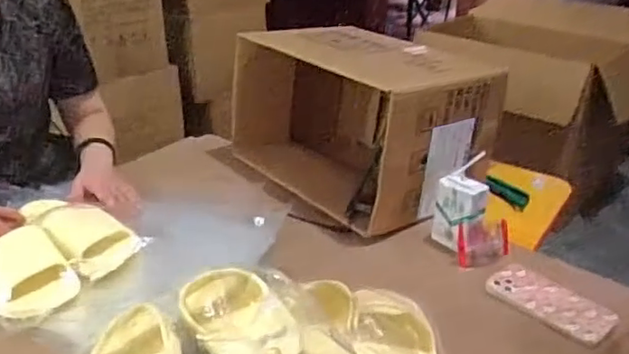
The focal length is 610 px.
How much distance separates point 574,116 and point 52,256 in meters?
1.49

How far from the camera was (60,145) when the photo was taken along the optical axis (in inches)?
44.79

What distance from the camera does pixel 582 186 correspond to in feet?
6.62

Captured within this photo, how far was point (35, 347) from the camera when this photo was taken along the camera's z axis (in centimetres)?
71.4

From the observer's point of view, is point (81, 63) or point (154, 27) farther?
point (154, 27)

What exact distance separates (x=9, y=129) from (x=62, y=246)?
1.074ft

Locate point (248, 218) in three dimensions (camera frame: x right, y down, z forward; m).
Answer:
(-0.100, 0.063, 0.921)

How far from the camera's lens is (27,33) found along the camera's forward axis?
103.7cm

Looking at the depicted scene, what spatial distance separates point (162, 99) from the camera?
1.92 m

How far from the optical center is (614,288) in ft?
2.47

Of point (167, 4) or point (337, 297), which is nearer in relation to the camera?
point (337, 297)

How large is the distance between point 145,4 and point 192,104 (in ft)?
1.15

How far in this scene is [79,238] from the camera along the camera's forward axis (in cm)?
82.8

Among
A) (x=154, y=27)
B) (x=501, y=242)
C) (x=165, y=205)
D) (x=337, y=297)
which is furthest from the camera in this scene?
(x=154, y=27)

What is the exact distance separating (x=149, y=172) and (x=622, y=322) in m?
0.76

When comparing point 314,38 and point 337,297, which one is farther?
point 314,38

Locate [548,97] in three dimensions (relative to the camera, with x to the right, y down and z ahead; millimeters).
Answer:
(702, -238, 1846)

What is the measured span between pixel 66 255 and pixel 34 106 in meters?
0.39

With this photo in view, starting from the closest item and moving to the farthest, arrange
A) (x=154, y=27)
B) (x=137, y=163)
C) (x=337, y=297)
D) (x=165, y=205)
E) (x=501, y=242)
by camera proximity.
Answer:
(x=337, y=297) → (x=501, y=242) → (x=165, y=205) → (x=137, y=163) → (x=154, y=27)

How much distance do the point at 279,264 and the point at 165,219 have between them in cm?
19.6

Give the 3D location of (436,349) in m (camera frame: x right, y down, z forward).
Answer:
(0.138, 0.196, 0.697)

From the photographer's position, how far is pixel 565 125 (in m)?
1.83

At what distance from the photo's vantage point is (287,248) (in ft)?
3.30
